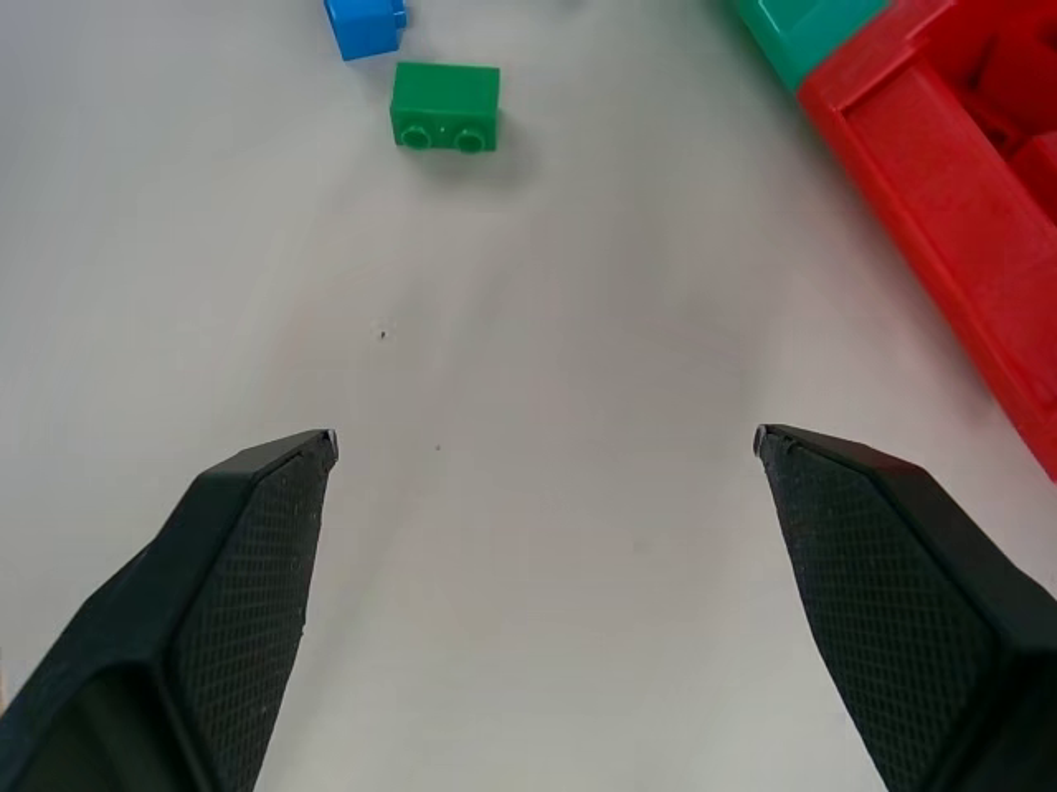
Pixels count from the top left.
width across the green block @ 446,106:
3cm
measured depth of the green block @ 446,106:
19cm
